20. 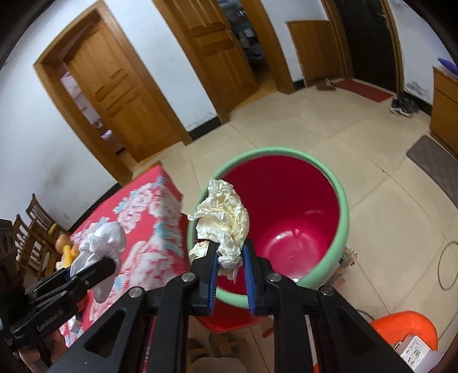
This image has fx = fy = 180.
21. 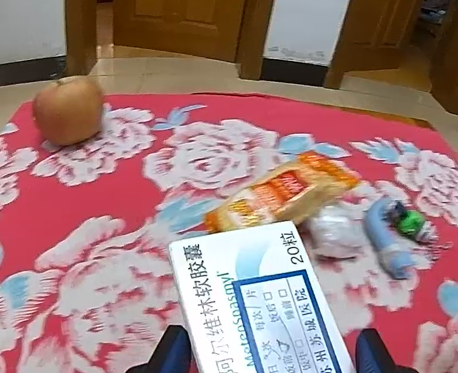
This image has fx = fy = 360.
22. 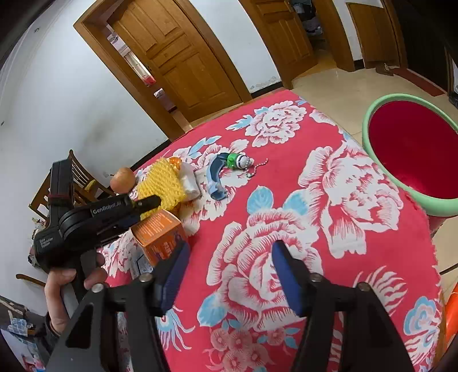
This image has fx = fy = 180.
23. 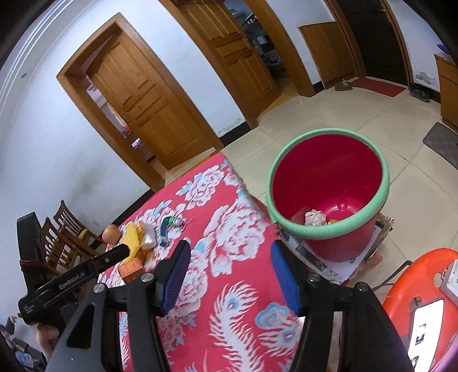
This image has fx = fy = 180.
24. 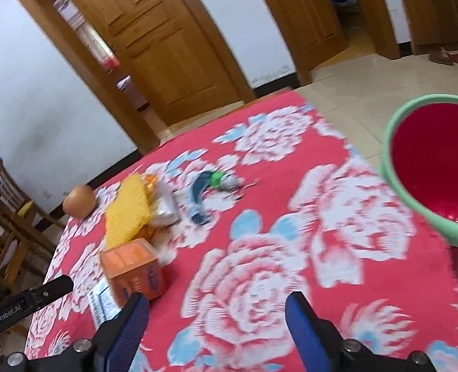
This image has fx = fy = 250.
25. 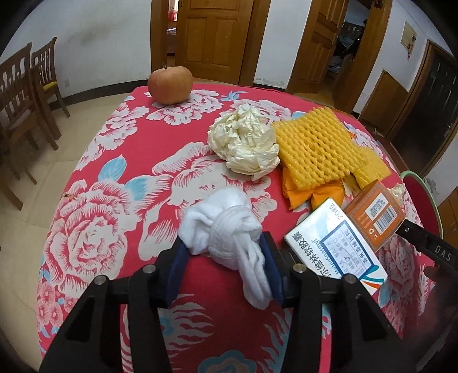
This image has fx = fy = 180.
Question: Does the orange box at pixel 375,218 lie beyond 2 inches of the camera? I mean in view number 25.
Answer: yes

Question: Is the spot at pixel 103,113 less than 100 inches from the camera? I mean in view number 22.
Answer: yes

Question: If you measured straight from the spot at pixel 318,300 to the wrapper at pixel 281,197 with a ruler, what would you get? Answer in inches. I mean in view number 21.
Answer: About 5.0 inches apart.

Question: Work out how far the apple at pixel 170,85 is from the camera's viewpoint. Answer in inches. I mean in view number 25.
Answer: Depth: 8.2 inches.

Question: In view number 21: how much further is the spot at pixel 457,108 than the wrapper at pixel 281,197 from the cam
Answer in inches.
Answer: Something like 67.8 inches.

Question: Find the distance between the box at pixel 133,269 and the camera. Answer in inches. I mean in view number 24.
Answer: The box at pixel 133,269 sits about 7.6 inches away.

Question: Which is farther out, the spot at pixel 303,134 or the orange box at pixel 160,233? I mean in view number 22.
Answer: It's the spot at pixel 303,134.

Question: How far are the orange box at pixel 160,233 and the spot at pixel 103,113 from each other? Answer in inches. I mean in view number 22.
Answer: Approximately 79.2 inches.

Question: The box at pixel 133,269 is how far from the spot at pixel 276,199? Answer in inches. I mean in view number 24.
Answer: They're about 6.0 inches apart.

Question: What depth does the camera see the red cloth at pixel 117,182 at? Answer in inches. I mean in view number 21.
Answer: Roughly 11.4 inches from the viewpoint.

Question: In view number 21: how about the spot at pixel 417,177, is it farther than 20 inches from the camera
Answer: no

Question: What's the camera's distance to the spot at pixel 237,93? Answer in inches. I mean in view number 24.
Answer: The camera is 75.2 inches from the spot at pixel 237,93.

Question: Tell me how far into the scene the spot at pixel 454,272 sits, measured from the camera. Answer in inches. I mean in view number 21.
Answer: I'd estimate 9.8 inches.

